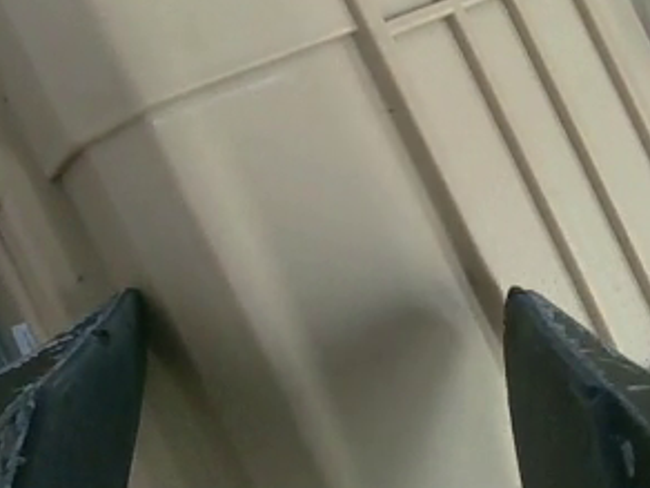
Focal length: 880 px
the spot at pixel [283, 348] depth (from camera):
139 mm
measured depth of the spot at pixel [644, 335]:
174 mm
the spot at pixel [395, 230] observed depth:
151 mm
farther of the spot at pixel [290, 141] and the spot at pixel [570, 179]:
the spot at pixel [570, 179]
